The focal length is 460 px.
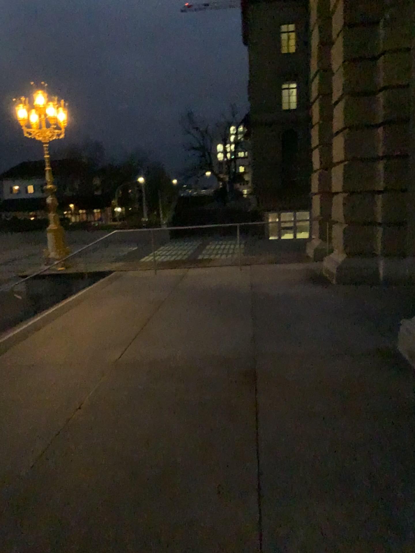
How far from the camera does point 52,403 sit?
3.58 m

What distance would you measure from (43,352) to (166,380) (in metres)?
1.63

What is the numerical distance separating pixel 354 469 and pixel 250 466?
22.6 inches

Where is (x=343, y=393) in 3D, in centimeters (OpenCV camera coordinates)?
(104, 93, 349)

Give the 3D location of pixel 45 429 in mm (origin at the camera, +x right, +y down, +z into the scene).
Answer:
(-1113, 1102, 3184)

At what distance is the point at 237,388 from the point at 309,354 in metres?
0.97

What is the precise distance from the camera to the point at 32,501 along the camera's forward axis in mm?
2439

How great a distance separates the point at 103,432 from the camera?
10.2 feet

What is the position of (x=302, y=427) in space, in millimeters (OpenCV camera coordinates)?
(629, 1031, 3021)

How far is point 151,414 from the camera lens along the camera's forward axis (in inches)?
131

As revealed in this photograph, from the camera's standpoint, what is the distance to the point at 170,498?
7.86 feet

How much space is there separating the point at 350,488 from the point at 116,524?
1201 millimetres

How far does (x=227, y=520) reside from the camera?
87.6 inches

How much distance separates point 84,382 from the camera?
13.0 ft

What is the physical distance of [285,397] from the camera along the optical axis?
3477 mm

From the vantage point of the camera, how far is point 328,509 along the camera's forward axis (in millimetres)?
2256
